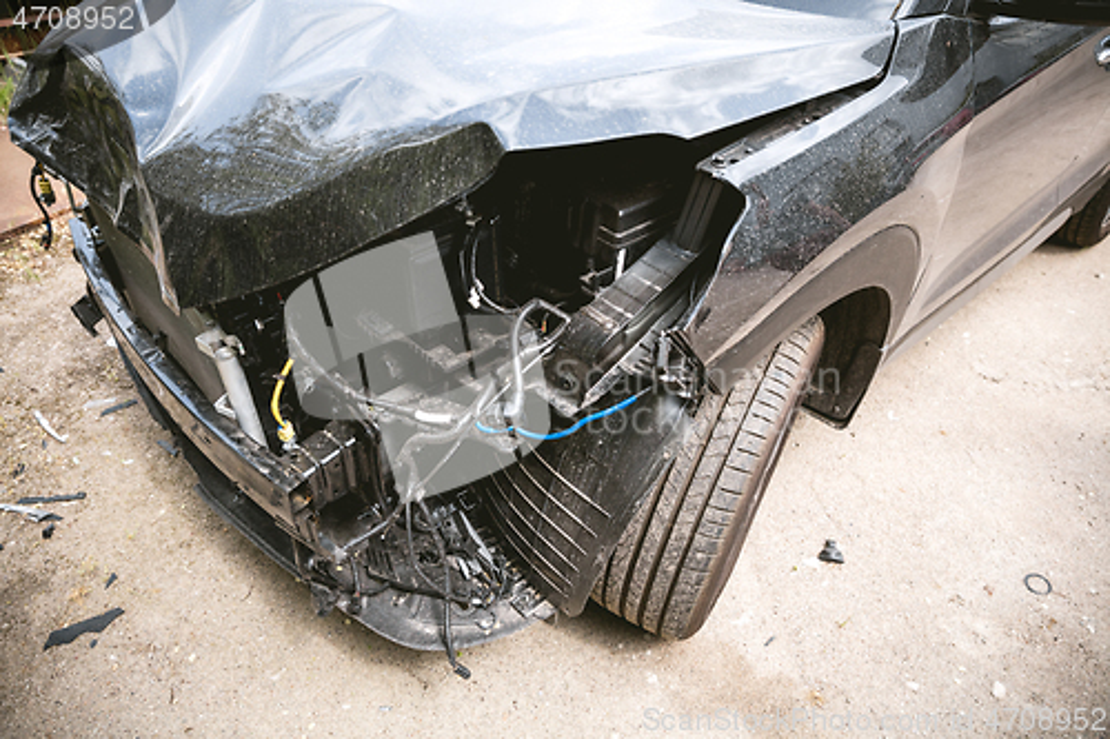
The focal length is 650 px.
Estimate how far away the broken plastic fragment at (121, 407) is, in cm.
252.0
